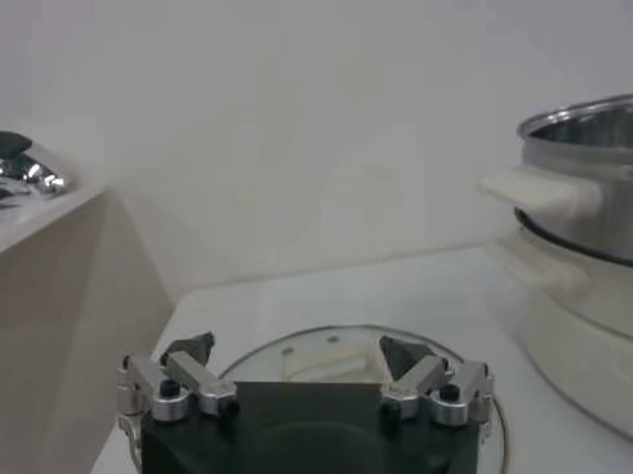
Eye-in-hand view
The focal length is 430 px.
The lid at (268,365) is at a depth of 0.463 m.
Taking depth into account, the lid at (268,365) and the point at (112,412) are 0.499 m apart.
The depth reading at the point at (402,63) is 0.591 m.
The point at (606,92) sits 0.612 m from the camera.
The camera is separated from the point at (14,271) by 0.671 m.
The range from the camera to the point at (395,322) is 0.518 m.
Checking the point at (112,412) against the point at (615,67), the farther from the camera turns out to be the point at (112,412).
